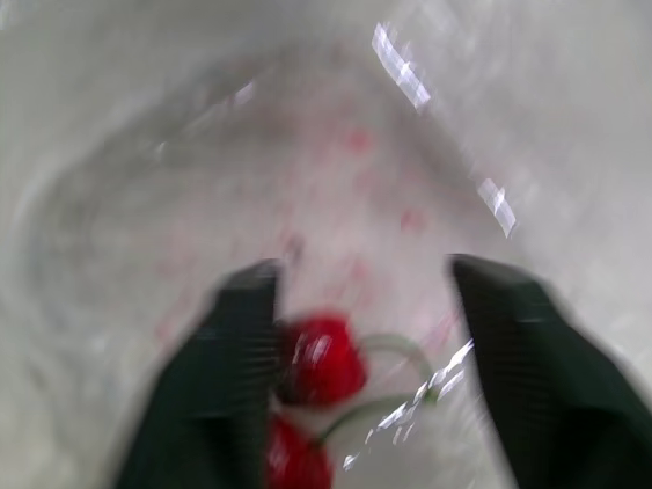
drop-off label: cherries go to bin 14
(1) In this picture, how far from the camera is the spot at pixel x=313, y=38?
Solution: 14.3 centimeters.
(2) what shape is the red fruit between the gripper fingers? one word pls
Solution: Round
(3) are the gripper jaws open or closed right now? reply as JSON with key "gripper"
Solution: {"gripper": "open"}
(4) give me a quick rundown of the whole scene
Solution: Two dark gripper fingers reach in from the bottom of a blurry view, with red cherries and green stems near them. The background is a pale, shiny surface that looks like clear plastic, with pinkish-red spots on it.
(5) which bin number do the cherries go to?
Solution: The cherries go to bin 14.
(6) Camera distance of the spot at pixel x=313, y=90?
Solution: 14.5 centimeters.
(7) Give me the range from the camera to the cherries @ x=326, y=360.
Solution: 12.8 centimeters.
(8) How far does the camera sit from the spot at pixel x=293, y=15?
Solution: 14.1 centimeters.
